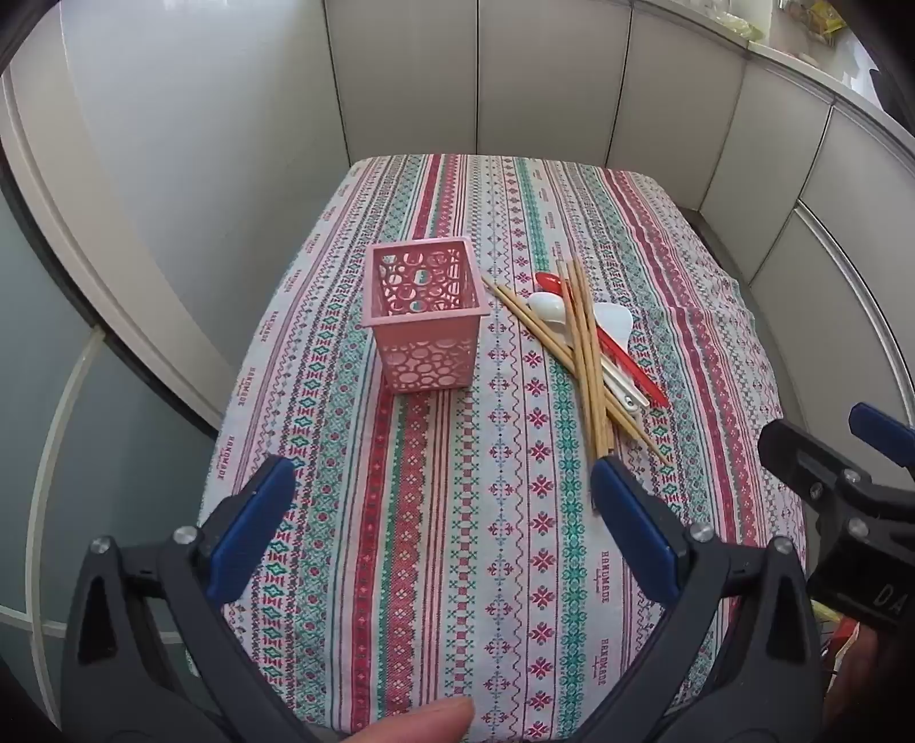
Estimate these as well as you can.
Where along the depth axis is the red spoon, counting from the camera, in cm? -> 35.1
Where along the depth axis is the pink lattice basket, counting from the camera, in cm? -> 28.5
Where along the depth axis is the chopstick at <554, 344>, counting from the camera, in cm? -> 31.0
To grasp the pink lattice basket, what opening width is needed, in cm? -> 7.4
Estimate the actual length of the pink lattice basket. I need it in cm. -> 11.7
